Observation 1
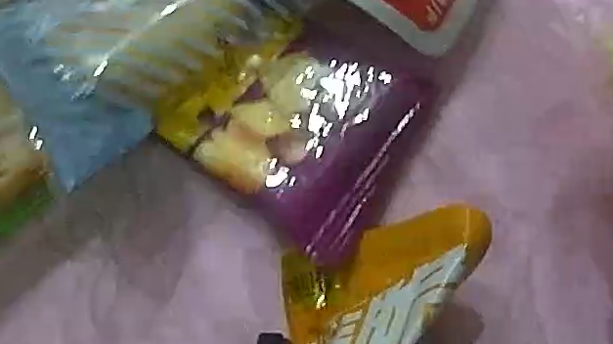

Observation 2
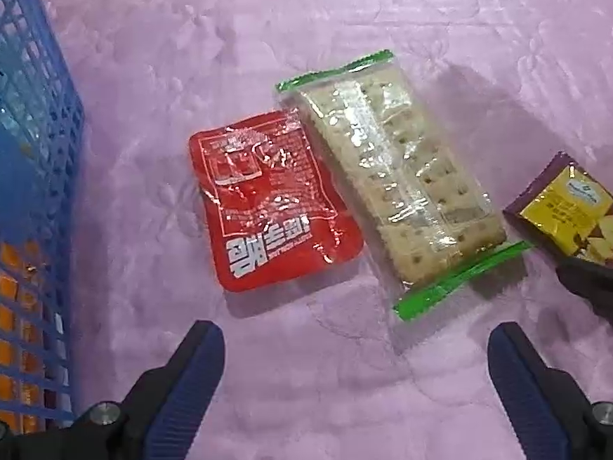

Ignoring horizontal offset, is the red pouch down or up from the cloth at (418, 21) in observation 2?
down

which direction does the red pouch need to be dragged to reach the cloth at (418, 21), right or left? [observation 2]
right

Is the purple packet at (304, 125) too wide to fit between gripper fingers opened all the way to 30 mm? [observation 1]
yes

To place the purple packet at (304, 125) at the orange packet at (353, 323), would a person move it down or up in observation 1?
down

